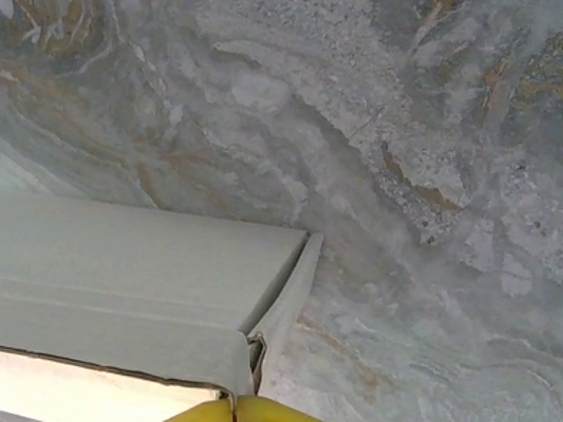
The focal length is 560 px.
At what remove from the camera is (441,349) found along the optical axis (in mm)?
231

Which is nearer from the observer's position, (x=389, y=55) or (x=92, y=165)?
(x=389, y=55)

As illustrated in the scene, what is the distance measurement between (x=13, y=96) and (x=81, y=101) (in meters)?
0.035

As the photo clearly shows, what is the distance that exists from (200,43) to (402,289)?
0.433ft

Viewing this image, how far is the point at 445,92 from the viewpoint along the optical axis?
0.223 m

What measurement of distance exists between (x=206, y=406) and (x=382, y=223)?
0.512 ft

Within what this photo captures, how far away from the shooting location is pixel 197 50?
0.776 ft

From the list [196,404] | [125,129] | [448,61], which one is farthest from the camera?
[125,129]

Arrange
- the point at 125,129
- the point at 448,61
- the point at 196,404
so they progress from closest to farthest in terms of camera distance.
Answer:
1. the point at 196,404
2. the point at 448,61
3. the point at 125,129

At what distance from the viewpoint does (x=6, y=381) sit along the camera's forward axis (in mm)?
92

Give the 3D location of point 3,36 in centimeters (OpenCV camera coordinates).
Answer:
(-12.9, -8.1, 24.9)

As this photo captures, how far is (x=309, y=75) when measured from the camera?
0.230 metres

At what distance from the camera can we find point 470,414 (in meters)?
0.231

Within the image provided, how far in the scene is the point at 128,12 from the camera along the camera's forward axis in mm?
240

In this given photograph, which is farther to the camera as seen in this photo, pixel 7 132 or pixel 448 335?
pixel 7 132

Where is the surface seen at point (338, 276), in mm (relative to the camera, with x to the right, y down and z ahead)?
(23, 27, 235)

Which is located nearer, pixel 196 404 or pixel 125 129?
pixel 196 404

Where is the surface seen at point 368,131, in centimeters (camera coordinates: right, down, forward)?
(3.4, -3.2, 22.9)

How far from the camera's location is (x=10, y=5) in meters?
0.248

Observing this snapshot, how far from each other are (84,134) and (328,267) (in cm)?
12.4

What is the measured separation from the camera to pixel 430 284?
230 millimetres

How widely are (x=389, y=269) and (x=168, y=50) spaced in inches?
5.14

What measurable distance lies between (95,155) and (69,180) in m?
0.018
